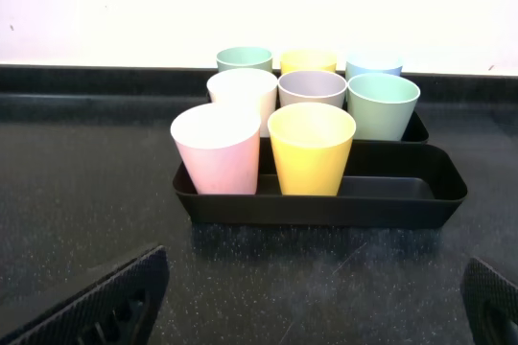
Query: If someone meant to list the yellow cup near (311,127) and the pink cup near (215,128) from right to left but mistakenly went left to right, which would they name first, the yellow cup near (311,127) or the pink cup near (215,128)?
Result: The pink cup.
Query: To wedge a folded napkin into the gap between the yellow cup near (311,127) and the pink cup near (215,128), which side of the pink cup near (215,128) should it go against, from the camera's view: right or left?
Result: Right.
